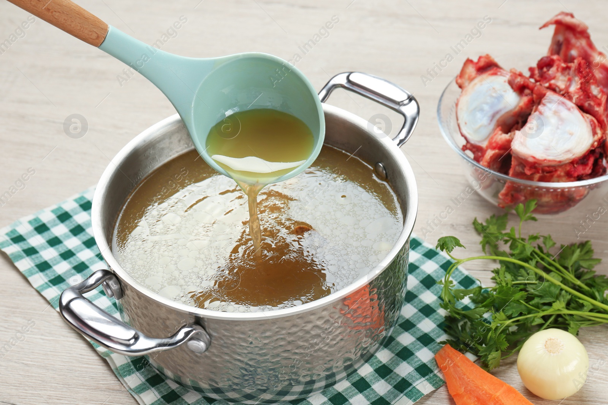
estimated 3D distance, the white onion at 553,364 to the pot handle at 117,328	330 millimetres.
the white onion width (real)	55 millimetres.
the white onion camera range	691 millimetres.
